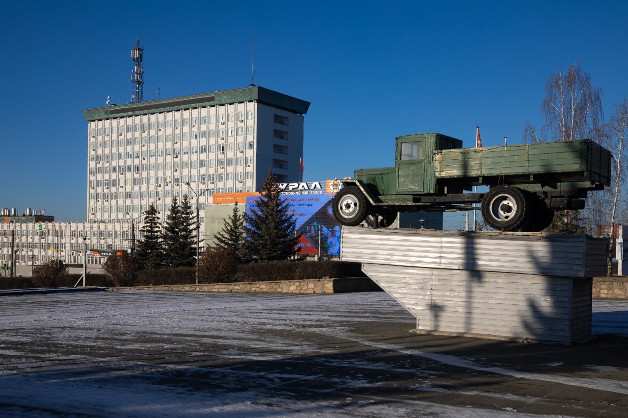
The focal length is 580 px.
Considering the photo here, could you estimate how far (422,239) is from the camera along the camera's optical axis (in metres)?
13.5

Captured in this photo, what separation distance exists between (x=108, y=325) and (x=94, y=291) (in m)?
20.2

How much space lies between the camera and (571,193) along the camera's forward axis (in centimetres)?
1254

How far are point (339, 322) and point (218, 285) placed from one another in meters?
20.1

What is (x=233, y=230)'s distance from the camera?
49.5 metres

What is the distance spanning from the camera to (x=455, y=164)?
13328 mm

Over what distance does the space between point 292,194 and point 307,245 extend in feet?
24.4

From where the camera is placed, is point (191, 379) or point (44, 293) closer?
point (191, 379)

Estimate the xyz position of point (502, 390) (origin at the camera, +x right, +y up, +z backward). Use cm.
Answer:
(274, -264, -845)

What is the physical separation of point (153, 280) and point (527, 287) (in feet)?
119

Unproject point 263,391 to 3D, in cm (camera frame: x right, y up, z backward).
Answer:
(-72, -259, -823)

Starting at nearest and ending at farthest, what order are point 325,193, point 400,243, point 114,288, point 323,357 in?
point 323,357, point 400,243, point 114,288, point 325,193

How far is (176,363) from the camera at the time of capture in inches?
397

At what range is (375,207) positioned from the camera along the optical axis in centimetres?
1499

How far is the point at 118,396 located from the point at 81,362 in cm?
266

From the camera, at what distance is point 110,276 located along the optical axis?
5281 centimetres

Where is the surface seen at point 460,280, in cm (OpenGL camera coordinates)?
(335, -164, -1332)

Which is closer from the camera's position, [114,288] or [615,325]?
[615,325]

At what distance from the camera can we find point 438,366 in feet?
33.2

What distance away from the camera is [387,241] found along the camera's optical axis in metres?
14.0

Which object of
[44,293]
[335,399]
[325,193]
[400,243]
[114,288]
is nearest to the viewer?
[335,399]

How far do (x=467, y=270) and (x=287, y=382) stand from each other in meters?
5.88

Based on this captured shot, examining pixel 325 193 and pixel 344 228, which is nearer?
pixel 344 228
